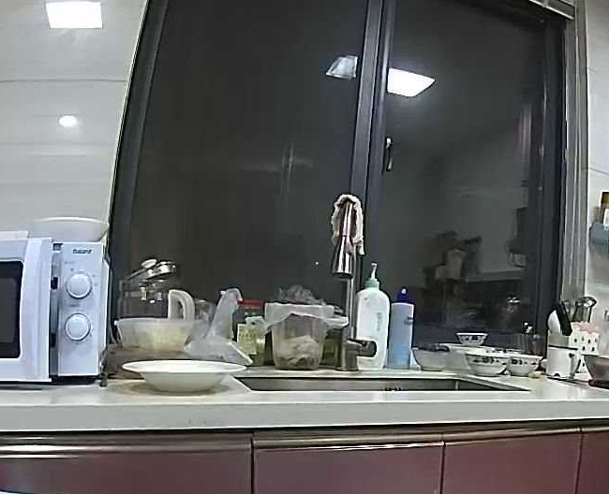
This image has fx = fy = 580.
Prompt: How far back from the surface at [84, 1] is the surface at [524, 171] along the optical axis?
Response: approximately 0.55m

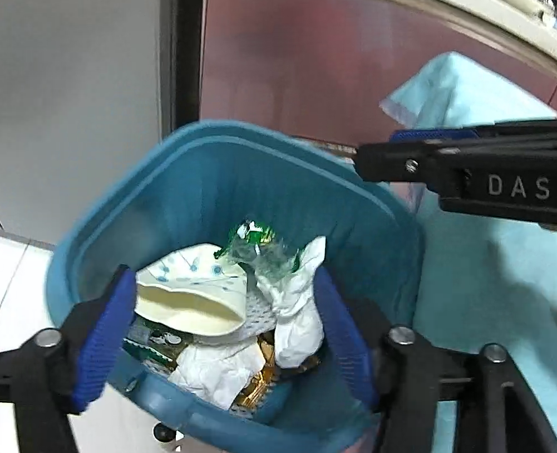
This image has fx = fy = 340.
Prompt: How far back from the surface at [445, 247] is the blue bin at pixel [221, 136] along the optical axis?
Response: approximately 0.05m

